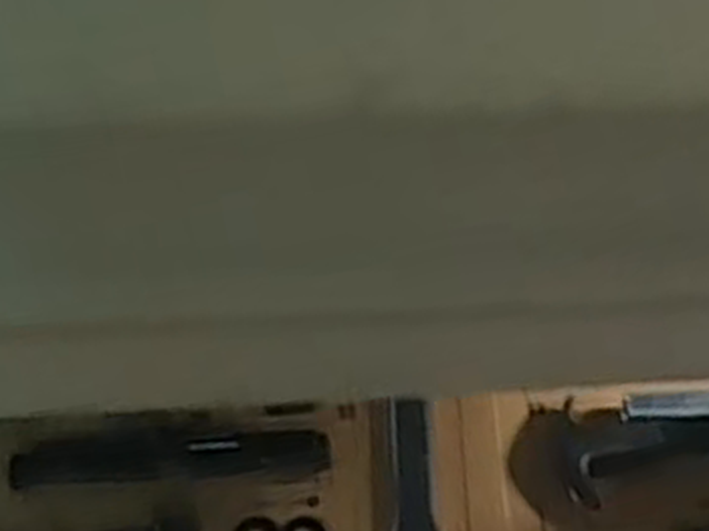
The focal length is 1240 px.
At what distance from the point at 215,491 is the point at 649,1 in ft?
1.42

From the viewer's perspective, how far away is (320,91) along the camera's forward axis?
15.6 cm

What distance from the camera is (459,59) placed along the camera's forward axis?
0.16m

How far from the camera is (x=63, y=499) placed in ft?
1.84

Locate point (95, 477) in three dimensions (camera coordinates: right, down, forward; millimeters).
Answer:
(-117, 96, 566)

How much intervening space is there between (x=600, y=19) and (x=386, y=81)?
0.03m

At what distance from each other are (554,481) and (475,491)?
0.04 metres

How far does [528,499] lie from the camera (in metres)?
0.53

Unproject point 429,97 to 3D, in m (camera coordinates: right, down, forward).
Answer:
(0.009, -0.021, 0.156)

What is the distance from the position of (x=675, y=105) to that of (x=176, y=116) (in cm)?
6.3

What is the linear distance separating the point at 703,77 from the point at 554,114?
19 millimetres

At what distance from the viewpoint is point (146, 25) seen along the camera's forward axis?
157 mm

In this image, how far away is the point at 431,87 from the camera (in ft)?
0.51

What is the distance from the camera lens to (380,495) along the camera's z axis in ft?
1.77

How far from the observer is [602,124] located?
6.21 inches

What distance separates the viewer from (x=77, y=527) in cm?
54.8

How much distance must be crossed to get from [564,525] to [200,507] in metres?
0.16

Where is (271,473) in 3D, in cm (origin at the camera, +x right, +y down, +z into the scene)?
(-3.7, 9.4, 55.7)
